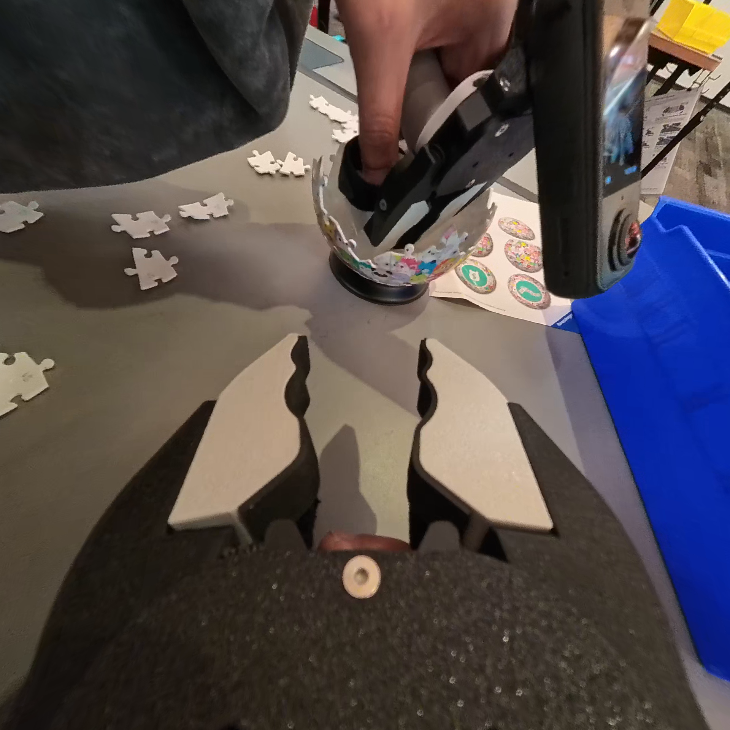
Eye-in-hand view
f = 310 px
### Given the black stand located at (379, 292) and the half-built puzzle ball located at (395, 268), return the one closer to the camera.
half-built puzzle ball

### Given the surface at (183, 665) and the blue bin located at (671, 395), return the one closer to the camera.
surface at (183, 665)

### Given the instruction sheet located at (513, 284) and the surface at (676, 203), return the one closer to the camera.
surface at (676, 203)

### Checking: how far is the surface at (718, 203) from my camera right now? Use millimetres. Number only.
2395

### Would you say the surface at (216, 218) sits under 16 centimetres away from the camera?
No

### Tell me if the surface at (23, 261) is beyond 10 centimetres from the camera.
Yes

